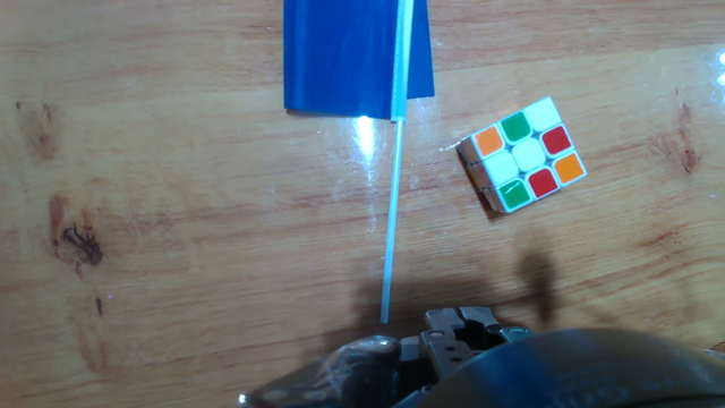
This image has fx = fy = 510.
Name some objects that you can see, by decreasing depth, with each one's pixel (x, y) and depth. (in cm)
1. blue flag: [339, 54]; 36.8 cm
2. rubik's cube: [529, 155]; 31.9 cm

